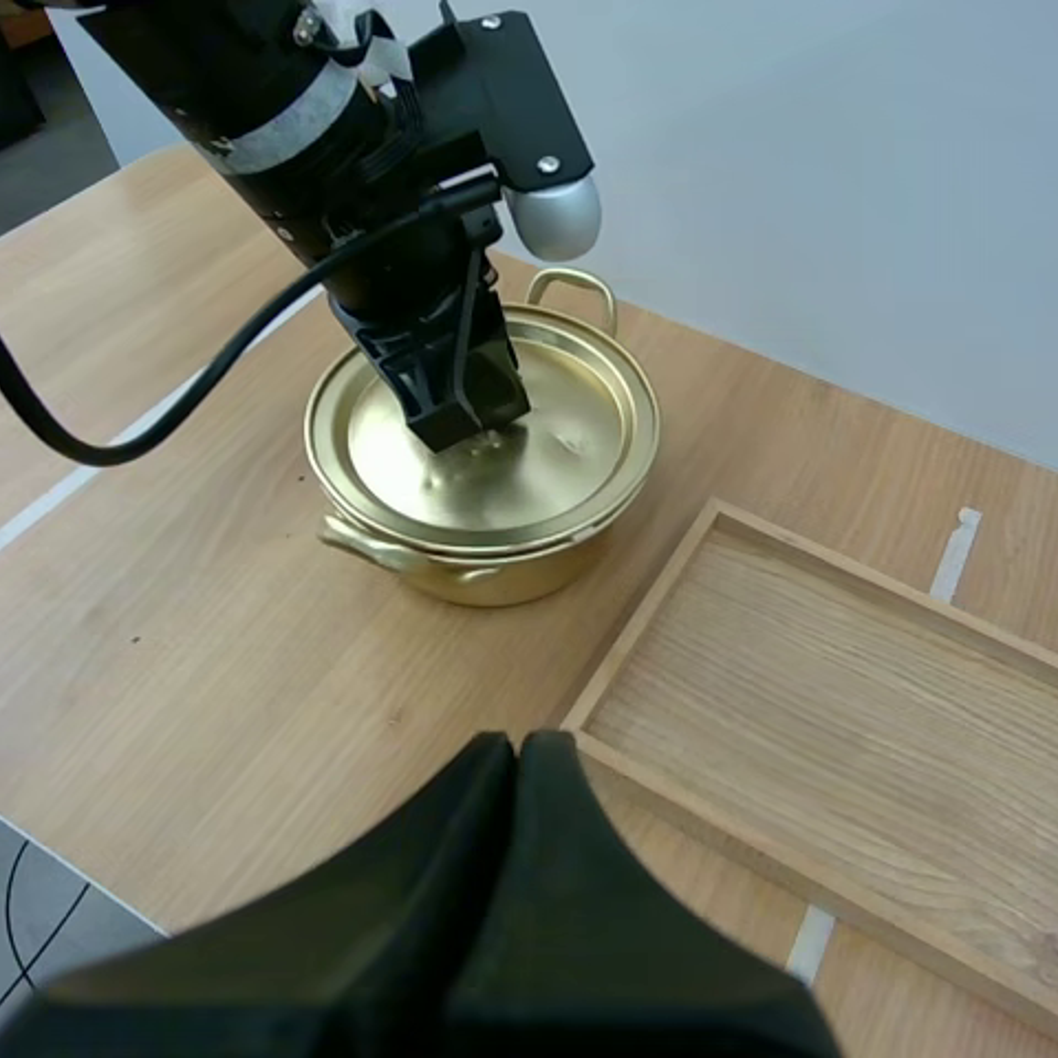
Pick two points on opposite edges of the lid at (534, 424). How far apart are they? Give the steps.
Physical size ≈ 16.4 cm
Endpoints: (322, 484), (651, 391)
Size in pixels = √((651 - 322)² + (484 - 391)²) = 342 px
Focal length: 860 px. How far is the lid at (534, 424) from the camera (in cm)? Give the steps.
Distance from the camera = focal length · physical size / size in pixels = 860 · 16.4 / 342 = 41.2 cm
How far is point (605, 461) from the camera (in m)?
0.408
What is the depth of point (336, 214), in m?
0.284
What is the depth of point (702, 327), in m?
0.572
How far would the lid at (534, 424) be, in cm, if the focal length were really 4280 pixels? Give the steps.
Distance from the camera = focal length · physical size / size in pixels = 4280 · 16.4 / 342 = 205.2 cm
